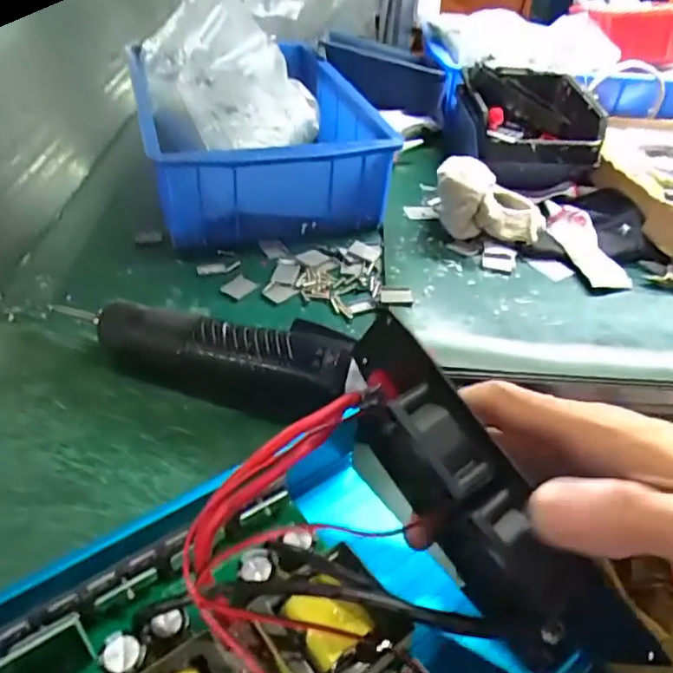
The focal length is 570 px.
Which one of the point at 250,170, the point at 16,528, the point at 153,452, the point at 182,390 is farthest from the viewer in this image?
the point at 250,170

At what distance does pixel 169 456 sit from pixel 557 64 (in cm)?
56.4

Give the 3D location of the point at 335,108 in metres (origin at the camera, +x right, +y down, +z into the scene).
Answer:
(-0.001, -0.216, 0.544)

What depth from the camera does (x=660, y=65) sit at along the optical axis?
625mm

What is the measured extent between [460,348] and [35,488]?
281mm

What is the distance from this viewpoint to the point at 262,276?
0.445 m

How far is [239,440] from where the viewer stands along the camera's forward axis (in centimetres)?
32.2

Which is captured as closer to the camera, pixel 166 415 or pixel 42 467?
pixel 42 467

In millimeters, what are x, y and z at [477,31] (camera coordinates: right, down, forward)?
(153, -331, 624)

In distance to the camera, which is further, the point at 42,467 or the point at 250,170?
the point at 250,170

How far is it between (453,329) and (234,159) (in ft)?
0.653

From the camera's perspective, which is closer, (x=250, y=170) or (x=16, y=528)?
(x=16, y=528)

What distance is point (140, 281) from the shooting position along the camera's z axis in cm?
42.2

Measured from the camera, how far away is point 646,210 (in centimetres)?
48.8

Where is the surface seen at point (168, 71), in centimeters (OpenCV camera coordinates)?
(-15.1, -23.8, 51.6)

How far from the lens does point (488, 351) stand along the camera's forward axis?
16.43 inches

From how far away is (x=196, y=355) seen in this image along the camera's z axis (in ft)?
1.108

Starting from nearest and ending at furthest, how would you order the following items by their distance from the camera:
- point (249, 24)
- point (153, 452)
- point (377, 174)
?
point (153, 452), point (377, 174), point (249, 24)

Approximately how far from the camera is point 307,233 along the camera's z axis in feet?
1.578

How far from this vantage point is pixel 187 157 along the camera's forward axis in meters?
0.400

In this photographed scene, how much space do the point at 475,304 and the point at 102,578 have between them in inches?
12.13

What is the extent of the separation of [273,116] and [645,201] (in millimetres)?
327

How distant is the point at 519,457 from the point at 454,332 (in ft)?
0.687
